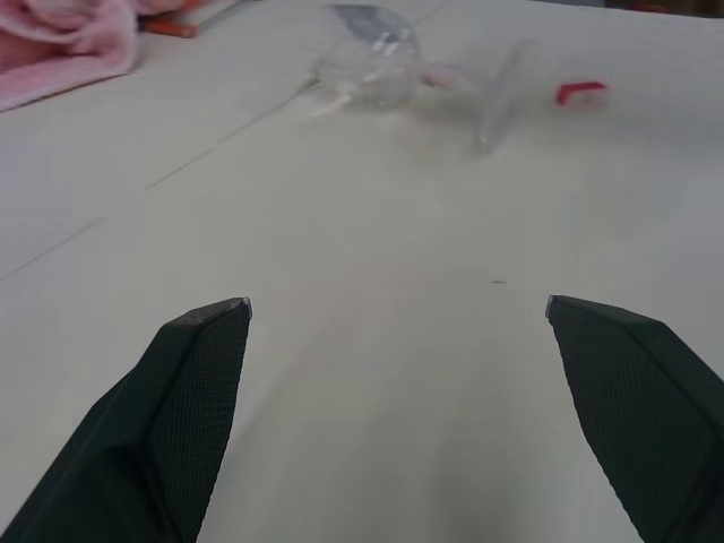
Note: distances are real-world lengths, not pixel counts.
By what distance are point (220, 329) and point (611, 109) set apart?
381 millimetres

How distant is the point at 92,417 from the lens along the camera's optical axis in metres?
0.061

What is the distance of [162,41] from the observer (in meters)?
0.513

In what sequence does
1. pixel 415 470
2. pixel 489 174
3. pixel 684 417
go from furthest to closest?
pixel 489 174 > pixel 415 470 > pixel 684 417

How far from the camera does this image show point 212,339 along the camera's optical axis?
0.080 m

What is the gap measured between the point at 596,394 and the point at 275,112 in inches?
13.58

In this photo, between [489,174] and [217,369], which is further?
[489,174]

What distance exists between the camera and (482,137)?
329 millimetres

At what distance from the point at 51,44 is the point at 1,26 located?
0.043 m

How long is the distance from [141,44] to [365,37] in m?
0.325

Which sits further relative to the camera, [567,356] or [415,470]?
[415,470]

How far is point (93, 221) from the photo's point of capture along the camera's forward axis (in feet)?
0.879

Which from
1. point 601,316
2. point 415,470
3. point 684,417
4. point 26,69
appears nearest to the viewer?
point 684,417

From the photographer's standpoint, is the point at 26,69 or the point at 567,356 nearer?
the point at 567,356

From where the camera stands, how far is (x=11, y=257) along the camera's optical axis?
24.6 cm

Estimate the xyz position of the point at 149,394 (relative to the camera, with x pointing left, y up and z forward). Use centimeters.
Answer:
(3.0, -1.7, 6.2)

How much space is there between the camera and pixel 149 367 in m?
0.067

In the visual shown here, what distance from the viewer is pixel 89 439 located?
2.27 inches

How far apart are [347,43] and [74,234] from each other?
0.231 meters

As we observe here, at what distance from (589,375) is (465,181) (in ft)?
0.721

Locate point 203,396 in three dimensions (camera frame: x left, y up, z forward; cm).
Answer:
(2.6, -2.0, 7.3)

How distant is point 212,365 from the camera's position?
7.8cm

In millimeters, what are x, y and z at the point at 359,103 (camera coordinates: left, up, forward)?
(4, 143, 375)
